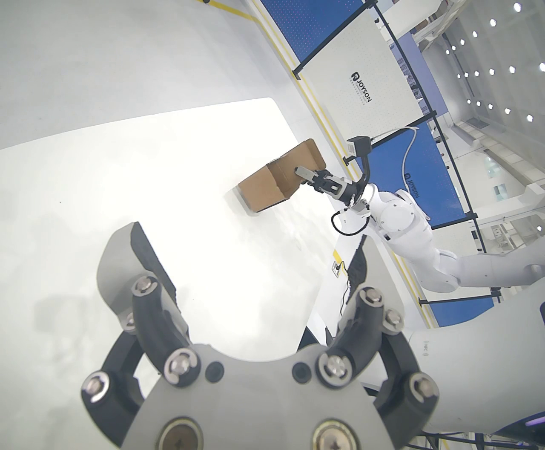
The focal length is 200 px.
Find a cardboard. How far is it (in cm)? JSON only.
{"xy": [275, 182], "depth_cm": 42.2}
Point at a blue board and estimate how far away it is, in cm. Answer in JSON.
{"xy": [426, 175], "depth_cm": 260.2}
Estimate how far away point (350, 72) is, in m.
2.482
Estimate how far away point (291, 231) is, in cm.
60.1
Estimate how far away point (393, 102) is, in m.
2.404
